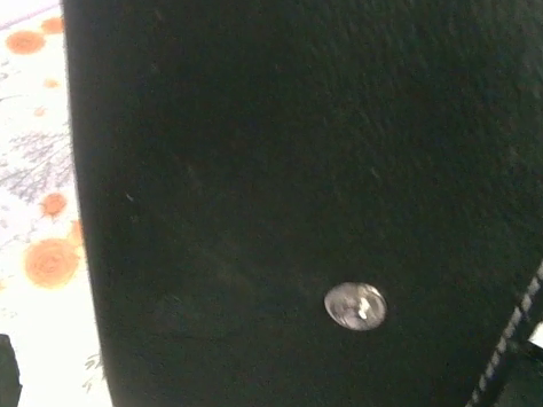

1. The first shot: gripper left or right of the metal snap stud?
left
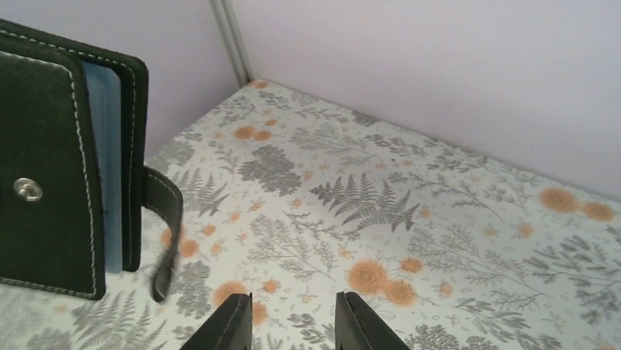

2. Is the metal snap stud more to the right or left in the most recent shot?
left
